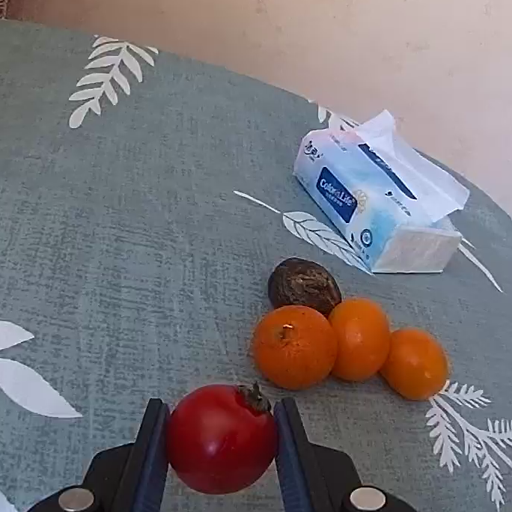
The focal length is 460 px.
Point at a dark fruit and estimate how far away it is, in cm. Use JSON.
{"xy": [299, 281], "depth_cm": 24.2}
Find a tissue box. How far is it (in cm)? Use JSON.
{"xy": [352, 183], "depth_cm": 31.9}
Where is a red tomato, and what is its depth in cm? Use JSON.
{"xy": [224, 427], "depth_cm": 10.8}
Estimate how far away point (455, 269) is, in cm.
37.1
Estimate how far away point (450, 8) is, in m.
0.878
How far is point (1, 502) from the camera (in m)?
0.132
